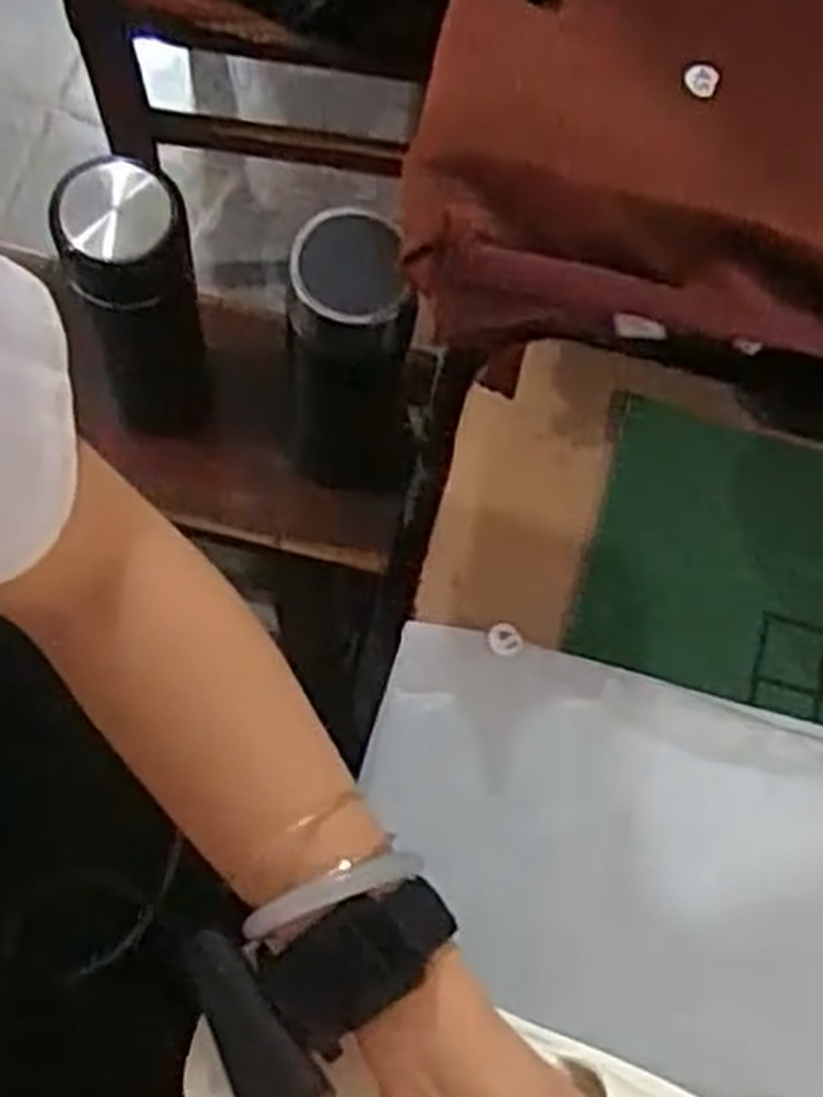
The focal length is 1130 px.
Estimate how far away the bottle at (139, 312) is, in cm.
62.9
